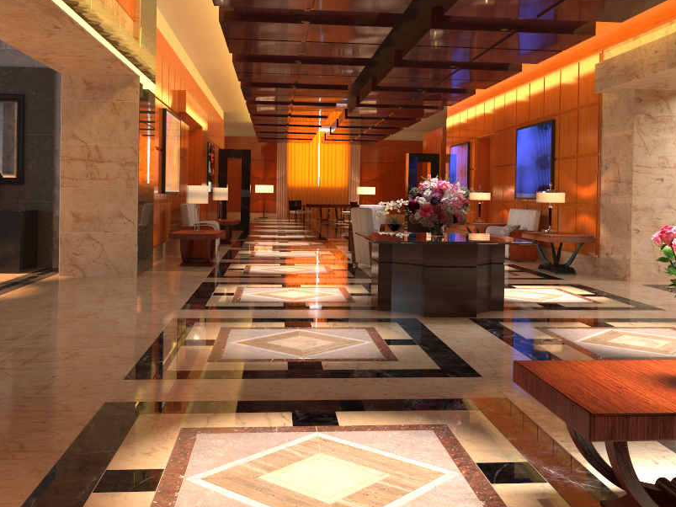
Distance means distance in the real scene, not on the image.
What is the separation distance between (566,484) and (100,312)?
529 cm

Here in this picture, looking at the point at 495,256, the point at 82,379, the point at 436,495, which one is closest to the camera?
the point at 436,495

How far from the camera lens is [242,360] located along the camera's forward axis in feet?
17.4

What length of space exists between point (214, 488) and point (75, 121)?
26.6ft

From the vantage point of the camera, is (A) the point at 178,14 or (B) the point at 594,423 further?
(A) the point at 178,14

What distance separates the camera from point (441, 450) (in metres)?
3.53

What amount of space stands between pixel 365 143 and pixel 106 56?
2261cm

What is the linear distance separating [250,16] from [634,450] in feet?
23.4

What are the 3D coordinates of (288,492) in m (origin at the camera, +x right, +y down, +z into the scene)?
(-0.20, 0.94, 3.02)

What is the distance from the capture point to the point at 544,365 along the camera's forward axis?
2904 millimetres

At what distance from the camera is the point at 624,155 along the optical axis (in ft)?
35.1

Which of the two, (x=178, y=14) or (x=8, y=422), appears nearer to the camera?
(x=8, y=422)

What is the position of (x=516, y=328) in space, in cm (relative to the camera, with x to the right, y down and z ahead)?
(161, 67, 676)

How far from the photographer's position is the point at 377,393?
4.49 metres

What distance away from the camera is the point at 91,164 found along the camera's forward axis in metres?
10.1

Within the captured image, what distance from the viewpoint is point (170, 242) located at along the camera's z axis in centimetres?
1426

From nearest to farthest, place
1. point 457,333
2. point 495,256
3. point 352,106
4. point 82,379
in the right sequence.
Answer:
point 82,379
point 457,333
point 495,256
point 352,106

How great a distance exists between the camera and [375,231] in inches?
487

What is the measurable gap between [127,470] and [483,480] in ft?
4.90

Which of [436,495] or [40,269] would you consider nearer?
[436,495]

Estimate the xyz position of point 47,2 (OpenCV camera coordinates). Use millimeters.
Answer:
(-2420, -2092, 6116)

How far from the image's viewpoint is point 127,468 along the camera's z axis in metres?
3.25

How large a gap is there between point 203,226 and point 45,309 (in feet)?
18.1
